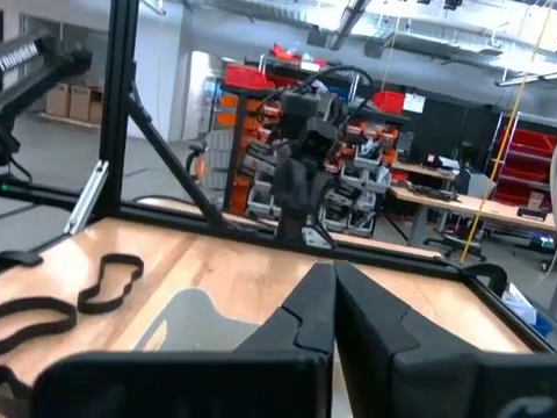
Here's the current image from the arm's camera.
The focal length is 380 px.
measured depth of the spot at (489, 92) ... 4.48 metres.
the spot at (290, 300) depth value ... 0.08 metres.
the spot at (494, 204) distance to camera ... 2.52 metres.
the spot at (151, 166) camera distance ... 3.73 metres.
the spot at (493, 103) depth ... 4.46 metres.
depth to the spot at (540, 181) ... 3.80 metres.
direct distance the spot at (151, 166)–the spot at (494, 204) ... 3.01 metres.
